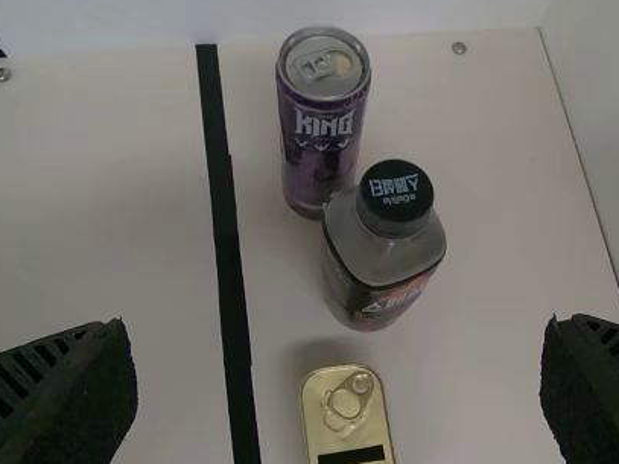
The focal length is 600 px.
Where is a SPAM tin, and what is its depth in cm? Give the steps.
Pixel: (350, 444)
Edge pixels: (307, 451), (390, 439)
Apparent span = sqrt((390 - 307)^2 + (451 - 439)^2) = 84 px
Physical span ≈ 5.3 cm
Depth = focal length * physical span / apparent span = 600 * 5.3 / 84 = 37.9 cm
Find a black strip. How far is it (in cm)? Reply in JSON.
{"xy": [238, 343], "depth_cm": 44.2}
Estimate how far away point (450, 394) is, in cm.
44.8
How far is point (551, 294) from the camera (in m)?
0.485
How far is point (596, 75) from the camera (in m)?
0.496
